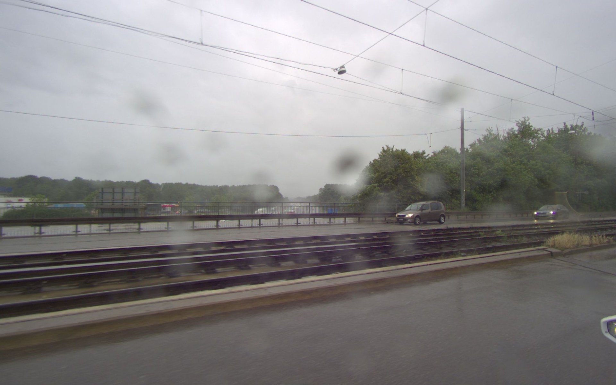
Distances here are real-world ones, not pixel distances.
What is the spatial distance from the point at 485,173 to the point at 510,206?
22.2 feet

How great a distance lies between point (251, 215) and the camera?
19.3m

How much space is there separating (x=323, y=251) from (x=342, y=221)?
14.3 metres

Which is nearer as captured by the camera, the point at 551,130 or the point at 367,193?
the point at 367,193

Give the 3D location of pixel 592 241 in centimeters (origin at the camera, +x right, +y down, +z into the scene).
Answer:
(913, 145, 1022)

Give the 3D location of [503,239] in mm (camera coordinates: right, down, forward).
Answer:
(7047, 1552, 11505)

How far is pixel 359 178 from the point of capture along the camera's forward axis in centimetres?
3868

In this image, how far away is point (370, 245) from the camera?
8.67 meters

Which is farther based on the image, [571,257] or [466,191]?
[466,191]

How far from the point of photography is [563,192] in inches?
2093

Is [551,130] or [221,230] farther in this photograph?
[551,130]

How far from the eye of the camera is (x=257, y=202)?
76.6 feet

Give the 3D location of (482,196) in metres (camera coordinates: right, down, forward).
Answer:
(21.21, 0.22, 39.04)

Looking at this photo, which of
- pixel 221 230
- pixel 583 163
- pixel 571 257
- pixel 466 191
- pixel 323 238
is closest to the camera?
pixel 571 257

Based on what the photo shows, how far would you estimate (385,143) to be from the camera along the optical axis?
37207 mm

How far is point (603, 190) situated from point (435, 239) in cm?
7974

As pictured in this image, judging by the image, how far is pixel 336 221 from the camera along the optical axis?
71.9 feet

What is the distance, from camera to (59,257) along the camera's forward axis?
25.1 feet

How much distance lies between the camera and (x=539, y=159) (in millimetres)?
52181

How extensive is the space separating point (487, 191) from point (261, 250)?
131ft

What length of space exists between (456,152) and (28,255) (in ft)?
159

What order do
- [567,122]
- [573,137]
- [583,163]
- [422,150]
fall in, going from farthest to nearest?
1. [567,122]
2. [573,137]
3. [583,163]
4. [422,150]

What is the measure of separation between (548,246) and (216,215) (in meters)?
15.2
